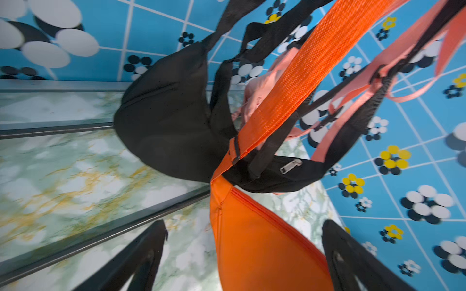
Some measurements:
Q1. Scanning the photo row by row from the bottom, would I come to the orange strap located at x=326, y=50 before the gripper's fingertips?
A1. no

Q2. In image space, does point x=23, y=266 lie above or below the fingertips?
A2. below

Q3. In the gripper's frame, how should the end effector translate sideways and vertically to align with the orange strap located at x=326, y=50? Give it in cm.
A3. right 6.5 centimetres, then up 8.7 centimetres

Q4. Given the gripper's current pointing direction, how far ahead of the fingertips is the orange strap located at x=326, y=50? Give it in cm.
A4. 7.8 centimetres

